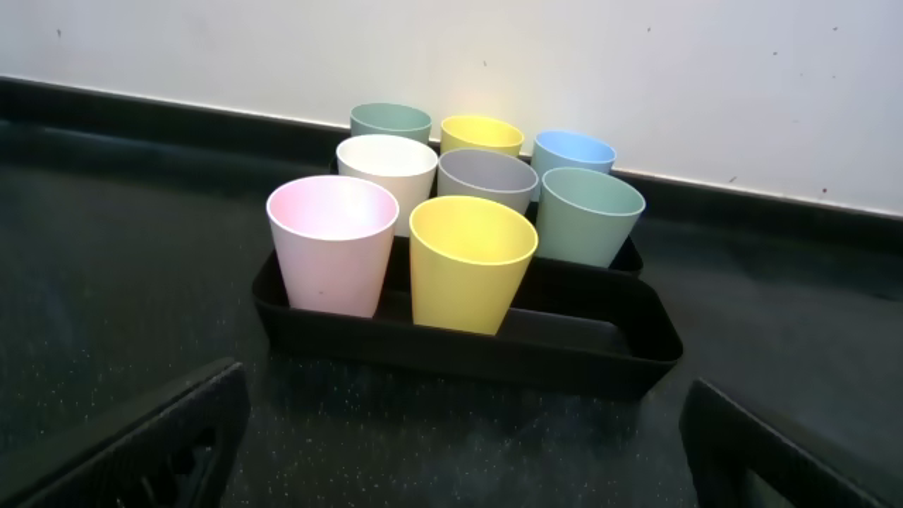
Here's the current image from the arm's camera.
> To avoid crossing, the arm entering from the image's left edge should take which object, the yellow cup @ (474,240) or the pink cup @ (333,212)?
The pink cup
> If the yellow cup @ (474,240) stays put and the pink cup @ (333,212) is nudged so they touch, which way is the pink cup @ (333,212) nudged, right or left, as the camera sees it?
Right
